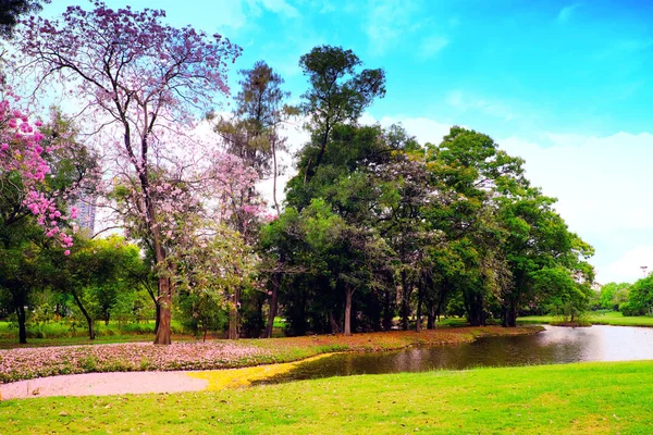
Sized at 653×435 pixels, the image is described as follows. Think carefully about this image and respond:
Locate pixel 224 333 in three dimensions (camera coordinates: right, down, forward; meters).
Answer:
(-9.27, 10.56, 39.72)

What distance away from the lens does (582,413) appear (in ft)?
30.6

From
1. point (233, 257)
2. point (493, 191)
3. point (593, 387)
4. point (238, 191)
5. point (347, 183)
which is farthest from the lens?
point (493, 191)

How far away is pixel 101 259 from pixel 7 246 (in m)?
5.58

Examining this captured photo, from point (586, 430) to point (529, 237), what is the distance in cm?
3751

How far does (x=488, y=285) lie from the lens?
3503 cm

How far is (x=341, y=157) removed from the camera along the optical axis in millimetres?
34781

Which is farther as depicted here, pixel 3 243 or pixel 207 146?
pixel 3 243

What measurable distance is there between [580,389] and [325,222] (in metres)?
19.2

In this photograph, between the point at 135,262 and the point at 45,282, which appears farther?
the point at 135,262

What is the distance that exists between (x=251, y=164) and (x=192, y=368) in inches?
645

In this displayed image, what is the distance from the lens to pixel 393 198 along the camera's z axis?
32312 mm

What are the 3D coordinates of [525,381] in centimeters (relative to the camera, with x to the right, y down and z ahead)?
(595, 491, 1307)

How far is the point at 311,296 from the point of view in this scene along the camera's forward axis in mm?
37125

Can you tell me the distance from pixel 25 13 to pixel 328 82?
82.3ft

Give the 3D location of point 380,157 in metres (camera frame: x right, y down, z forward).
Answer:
(4.56, -5.12, 36.94)

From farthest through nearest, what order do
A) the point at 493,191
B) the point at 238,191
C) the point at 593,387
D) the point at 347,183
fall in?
the point at 493,191 → the point at 347,183 → the point at 238,191 → the point at 593,387

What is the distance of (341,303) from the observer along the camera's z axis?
3716 centimetres

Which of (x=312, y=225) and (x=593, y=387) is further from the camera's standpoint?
(x=312, y=225)

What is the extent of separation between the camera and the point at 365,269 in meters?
32.5

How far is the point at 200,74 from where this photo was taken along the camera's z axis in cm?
2019

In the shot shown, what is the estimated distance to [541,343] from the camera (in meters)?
32.1

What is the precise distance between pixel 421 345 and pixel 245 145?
19.3 meters
